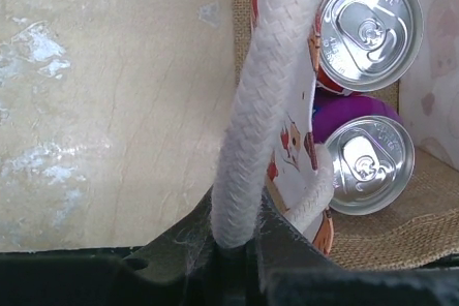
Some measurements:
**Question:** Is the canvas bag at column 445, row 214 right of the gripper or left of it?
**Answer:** I'm going with right.

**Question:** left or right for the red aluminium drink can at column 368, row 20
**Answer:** That's right.

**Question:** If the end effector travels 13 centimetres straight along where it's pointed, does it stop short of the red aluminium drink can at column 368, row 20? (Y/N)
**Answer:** N

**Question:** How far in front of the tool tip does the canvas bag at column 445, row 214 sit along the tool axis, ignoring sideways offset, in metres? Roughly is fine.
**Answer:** Roughly 0.02 metres.

